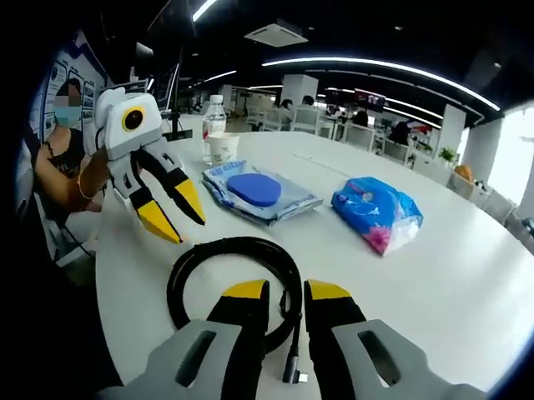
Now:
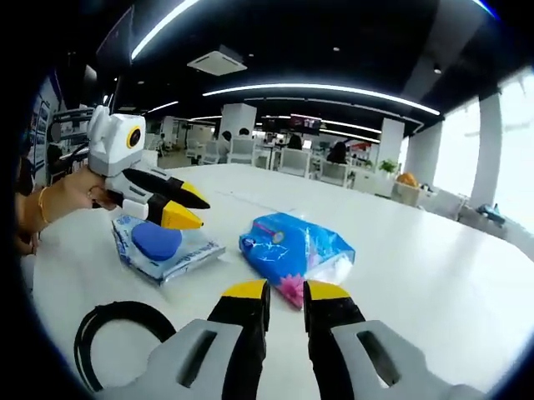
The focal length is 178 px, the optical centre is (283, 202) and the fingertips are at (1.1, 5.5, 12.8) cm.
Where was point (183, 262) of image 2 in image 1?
[293, 206]
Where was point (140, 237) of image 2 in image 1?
[238, 187]
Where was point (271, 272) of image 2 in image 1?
[361, 223]
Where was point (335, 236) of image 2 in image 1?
[411, 202]
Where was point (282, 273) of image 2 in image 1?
[371, 224]
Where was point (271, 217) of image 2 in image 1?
[362, 179]
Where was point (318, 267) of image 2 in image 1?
[400, 221]
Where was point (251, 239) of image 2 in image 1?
[345, 196]
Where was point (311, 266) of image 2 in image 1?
[397, 219]
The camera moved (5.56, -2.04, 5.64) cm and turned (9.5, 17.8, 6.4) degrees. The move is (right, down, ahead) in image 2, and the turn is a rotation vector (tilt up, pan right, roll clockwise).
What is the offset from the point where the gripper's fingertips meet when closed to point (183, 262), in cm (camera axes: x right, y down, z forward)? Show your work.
Match in image 1: (293, 206)
Lens distortion: too large to triangulate
Depth by eye ≈ 17.5 cm
Right of the camera ≈ -11.7 cm
Down from the camera ≈ 6.9 cm
From the fingertips = (right, down, depth) - fingertips = (-11.7, 6.9, 17.5) - (1.1, 5.5, 12.8) = (-12.8, 1.4, 4.7) cm
Between the fingers? no
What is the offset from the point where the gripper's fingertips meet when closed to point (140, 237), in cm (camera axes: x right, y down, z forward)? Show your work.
Match in image 1: (238, 187)
Lens distortion: too large to triangulate
Depth by eye ≈ 19.9 cm
Right of the camera ≈ -21.7 cm
Down from the camera ≈ 5.3 cm
From the fingertips = (right, down, depth) - fingertips = (-21.7, 5.3, 19.9) - (1.1, 5.5, 12.8) = (-22.8, -0.2, 7.1) cm
Between the fingers? no
